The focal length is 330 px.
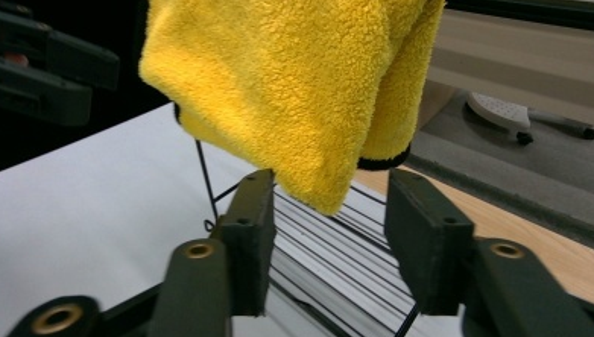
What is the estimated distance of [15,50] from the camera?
20.6cm

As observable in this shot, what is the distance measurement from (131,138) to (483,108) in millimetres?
1630

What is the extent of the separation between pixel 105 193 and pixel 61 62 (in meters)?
0.256

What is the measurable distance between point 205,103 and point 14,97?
99mm

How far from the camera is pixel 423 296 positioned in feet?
0.250

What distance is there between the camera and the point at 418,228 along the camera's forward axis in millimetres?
78

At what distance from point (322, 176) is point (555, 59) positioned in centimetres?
131.0

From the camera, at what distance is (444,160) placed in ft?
4.865

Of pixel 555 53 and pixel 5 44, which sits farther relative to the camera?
pixel 555 53

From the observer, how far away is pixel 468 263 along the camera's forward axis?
0.230 feet

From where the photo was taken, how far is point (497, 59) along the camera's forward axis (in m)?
1.191

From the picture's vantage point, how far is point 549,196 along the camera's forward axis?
4.182ft

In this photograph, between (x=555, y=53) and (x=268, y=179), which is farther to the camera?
(x=555, y=53)

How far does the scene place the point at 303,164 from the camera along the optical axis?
0.464 ft

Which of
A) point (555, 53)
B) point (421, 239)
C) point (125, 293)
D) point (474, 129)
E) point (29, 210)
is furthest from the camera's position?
point (474, 129)

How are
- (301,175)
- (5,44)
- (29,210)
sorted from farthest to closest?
(29,210), (5,44), (301,175)

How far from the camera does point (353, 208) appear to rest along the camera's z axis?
0.394 m

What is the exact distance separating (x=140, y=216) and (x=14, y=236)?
136 millimetres

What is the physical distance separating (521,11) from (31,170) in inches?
41.05

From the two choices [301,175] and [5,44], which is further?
[5,44]

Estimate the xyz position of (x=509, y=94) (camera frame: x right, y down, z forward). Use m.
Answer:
(0.796, -0.276, 1.219)

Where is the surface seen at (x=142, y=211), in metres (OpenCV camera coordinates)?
(-0.188, 0.052, 0.400)

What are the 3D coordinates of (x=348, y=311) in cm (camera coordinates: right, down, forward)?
(4.7, 12.9, 29.4)
